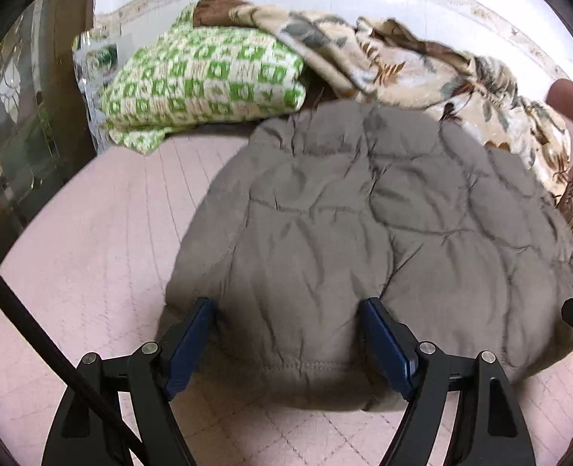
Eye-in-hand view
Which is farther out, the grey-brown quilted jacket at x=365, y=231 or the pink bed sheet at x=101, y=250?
The pink bed sheet.

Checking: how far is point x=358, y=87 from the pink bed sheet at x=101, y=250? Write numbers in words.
Four hundred seventy millimetres.

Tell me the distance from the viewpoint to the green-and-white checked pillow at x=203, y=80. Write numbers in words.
Three hundred twenty-eight millimetres.

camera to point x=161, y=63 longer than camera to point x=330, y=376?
Yep.

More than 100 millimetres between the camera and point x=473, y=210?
Yep.

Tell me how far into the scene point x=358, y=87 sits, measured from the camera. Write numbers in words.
Three hundred thirty-six millimetres.

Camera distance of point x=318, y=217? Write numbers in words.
One hundred fifty-three millimetres.

